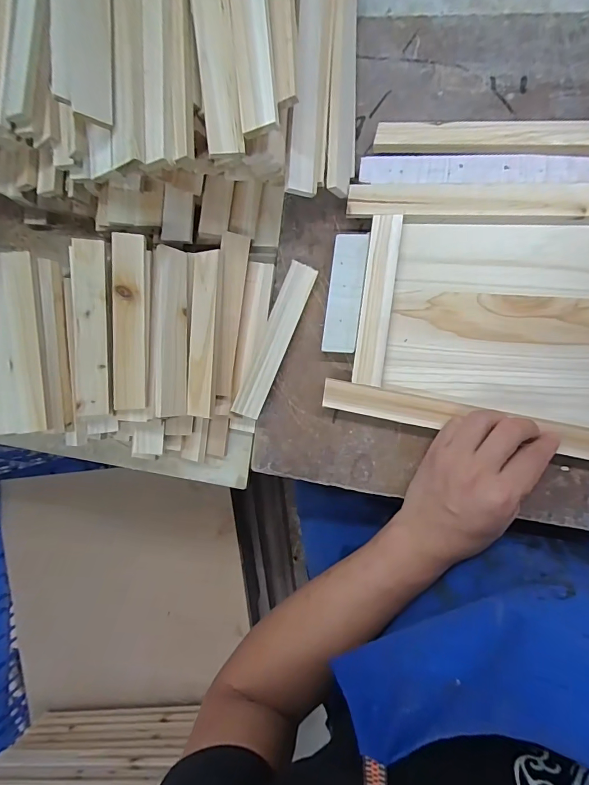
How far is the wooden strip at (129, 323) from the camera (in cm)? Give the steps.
Edges: (129, 233), (129, 414)
Actual size ≈ 16.4 cm
Size in the image = 414 - 233 = 181 px
Focal length ≈ 400 px
Depth = focal length * actual size / size in the image = 400 * 16.4 / 181 = 36.2 cm
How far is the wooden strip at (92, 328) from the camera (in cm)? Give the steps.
Edges: (87, 239), (91, 417)
Actual size ≈ 15.9 cm
Size in the image = sqrt((91 - 87)^2 + (417 - 239)^2) = 178 px
Depth = focal length * actual size / size in the image = 400 * 15.9 / 178 = 35.7 cm
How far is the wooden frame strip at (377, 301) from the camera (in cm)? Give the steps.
Edges: (388, 214), (366, 385)
Actual size ≈ 15.8 cm
Size in the image = sqrt((388 - 366)^2 + (385 - 214)^2) = 172 px
Depth = focal length * actual size / size in the image = 400 * 15.8 / 172 = 36.7 cm
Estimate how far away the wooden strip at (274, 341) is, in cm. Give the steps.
Edges: (306, 265), (242, 419)
Actual size ≈ 16.3 cm
Size in the image = sqrt((306 - 242)^2 + (419 - 265)^2) = 167 px
Depth = focal length * actual size / size in the image = 400 * 16.3 / 167 = 39.0 cm
